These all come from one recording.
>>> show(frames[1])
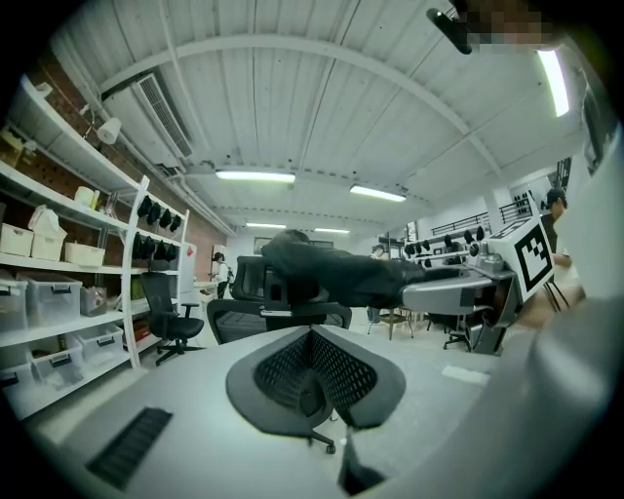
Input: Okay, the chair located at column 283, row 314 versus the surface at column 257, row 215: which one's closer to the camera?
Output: chair located at column 283, row 314
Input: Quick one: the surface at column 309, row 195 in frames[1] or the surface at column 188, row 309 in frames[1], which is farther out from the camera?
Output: surface at column 309, row 195 in frames[1]
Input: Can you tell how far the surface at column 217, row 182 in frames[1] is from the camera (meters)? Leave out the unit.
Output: 2.77
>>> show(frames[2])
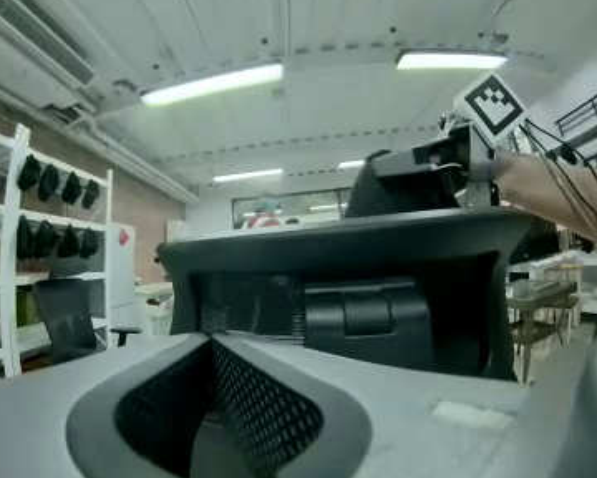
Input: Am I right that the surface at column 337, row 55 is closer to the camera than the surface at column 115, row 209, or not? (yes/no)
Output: yes
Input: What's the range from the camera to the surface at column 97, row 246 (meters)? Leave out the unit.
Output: 1.57
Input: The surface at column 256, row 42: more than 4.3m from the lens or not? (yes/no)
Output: no
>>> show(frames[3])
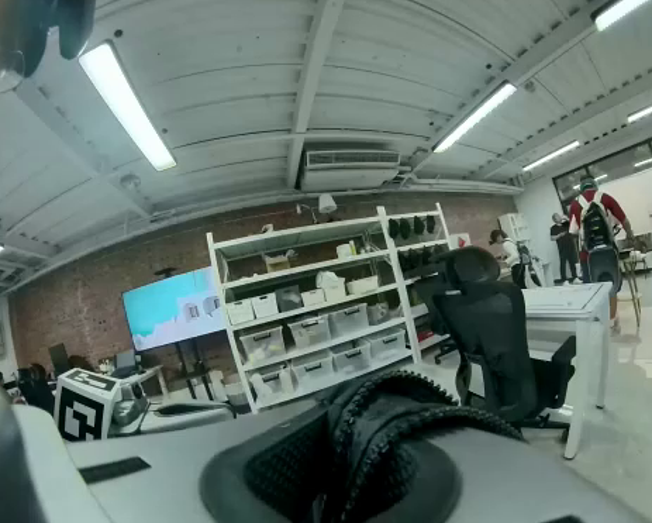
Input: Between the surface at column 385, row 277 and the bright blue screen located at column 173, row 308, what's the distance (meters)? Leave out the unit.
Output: 2.90
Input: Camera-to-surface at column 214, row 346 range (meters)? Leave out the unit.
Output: 2.36
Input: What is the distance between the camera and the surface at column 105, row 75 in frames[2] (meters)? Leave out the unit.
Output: 1.60
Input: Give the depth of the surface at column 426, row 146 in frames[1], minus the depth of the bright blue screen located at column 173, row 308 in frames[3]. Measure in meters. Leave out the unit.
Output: -0.60
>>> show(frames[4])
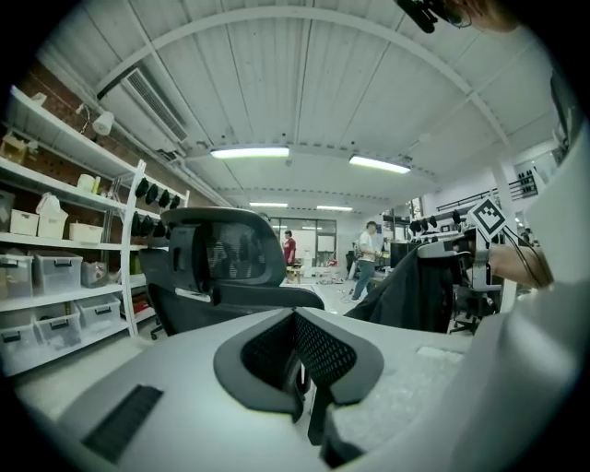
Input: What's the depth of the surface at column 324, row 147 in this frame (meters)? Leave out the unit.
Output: 2.27
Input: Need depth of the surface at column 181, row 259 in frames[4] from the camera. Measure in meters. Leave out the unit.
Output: 0.21
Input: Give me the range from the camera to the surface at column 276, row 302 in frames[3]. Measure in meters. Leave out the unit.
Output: 2.16
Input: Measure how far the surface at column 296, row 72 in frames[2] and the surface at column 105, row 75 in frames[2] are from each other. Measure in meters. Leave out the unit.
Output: 1.88
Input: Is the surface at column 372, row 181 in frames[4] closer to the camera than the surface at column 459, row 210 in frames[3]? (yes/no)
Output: yes
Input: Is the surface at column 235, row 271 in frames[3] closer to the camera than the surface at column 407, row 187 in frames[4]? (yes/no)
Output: yes
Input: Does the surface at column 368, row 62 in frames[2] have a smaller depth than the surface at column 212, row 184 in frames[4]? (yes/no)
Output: yes
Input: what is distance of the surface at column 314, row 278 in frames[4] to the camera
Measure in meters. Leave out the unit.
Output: 4.81
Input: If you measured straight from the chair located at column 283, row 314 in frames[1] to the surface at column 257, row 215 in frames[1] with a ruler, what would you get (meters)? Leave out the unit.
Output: 4.49
